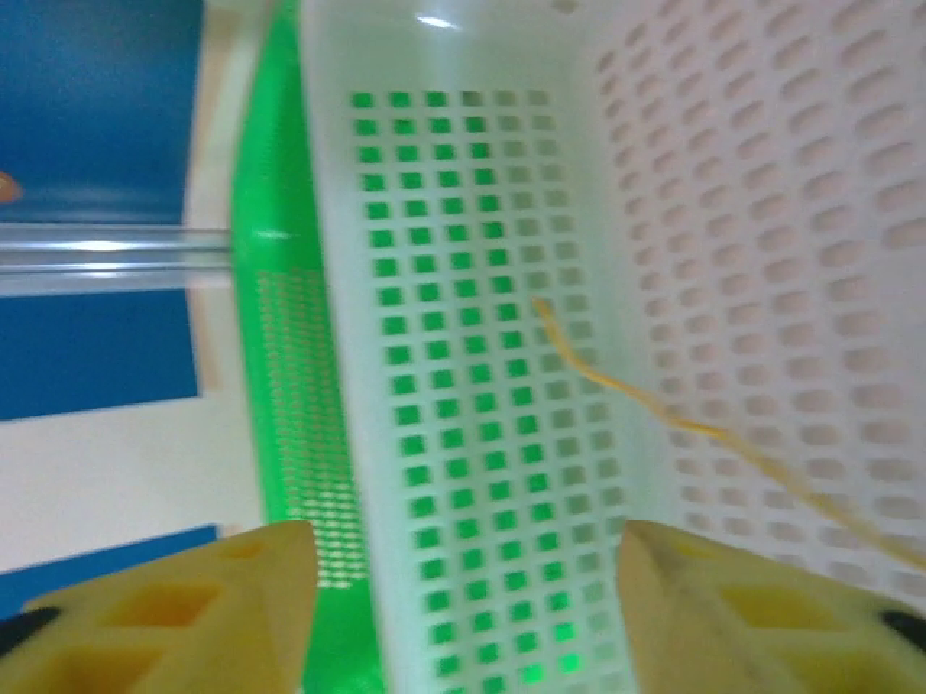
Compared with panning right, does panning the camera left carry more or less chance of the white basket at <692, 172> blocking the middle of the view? less
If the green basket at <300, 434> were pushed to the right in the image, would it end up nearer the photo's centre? yes
